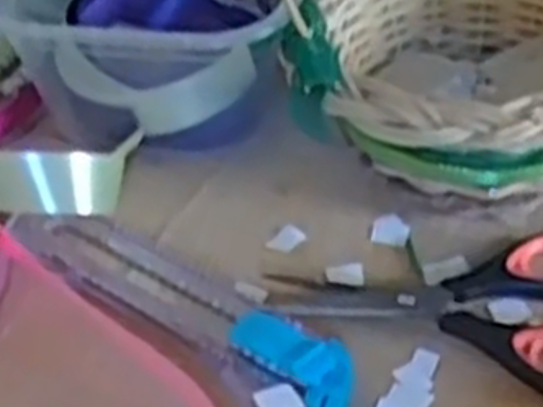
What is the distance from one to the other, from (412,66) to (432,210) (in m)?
0.067

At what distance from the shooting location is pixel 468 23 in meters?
0.468

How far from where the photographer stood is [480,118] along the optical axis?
372mm

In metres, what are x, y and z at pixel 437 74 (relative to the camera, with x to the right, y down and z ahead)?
(0.063, -0.049, 0.441)

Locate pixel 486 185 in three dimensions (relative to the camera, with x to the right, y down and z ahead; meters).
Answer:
(0.074, -0.006, 0.400)

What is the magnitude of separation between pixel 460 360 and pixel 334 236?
7.1cm

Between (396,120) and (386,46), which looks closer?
(396,120)

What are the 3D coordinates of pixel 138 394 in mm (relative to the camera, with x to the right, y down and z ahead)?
(-40, 57, 353)

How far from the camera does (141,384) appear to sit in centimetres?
35.5

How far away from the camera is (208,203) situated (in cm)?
42.3

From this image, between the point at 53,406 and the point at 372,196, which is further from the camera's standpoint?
the point at 372,196

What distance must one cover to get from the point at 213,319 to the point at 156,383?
1.26 inches

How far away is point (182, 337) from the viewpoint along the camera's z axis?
371 mm

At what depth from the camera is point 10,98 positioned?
0.464 metres

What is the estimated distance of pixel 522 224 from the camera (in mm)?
411

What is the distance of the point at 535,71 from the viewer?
0.438 meters

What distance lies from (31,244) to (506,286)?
16.2 cm

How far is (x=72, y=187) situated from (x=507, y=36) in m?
0.187

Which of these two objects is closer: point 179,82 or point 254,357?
point 254,357

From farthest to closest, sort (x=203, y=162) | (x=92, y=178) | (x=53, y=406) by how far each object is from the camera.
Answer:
(x=203, y=162)
(x=92, y=178)
(x=53, y=406)

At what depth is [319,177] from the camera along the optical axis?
17.09 inches

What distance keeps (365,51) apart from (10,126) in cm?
14.2

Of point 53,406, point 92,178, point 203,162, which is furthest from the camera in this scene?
point 203,162
